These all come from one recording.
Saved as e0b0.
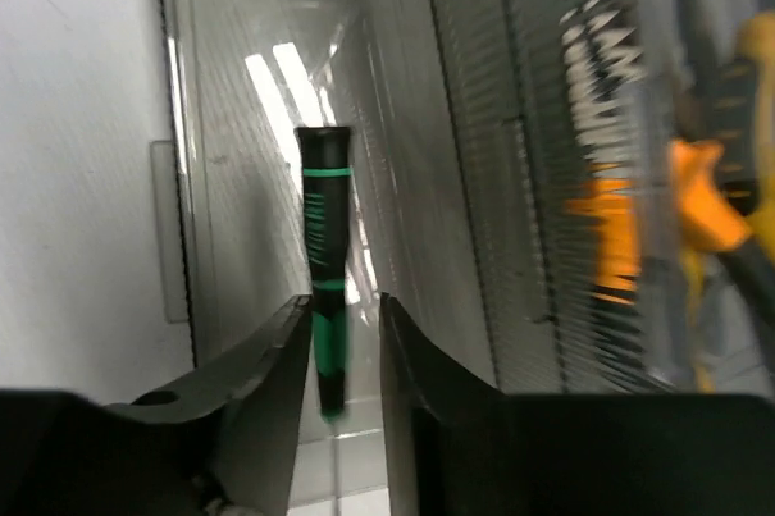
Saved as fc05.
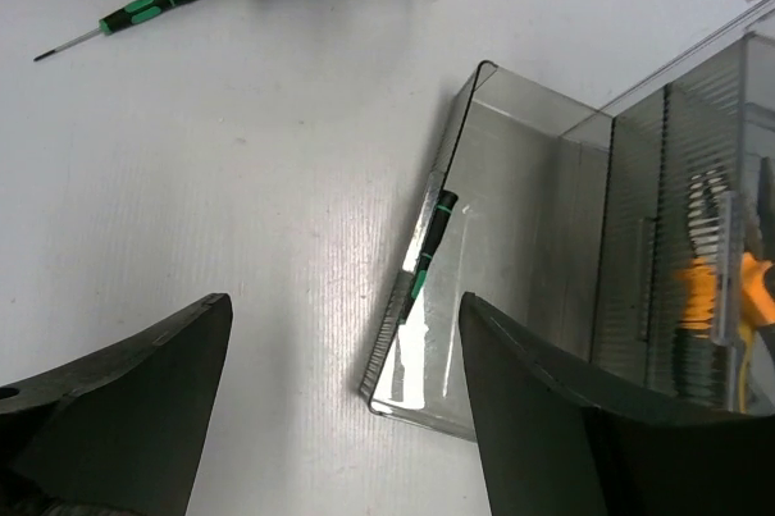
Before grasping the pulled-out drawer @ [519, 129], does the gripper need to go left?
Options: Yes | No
No
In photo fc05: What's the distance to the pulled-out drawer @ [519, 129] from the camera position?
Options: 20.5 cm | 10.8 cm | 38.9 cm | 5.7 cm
38.9 cm
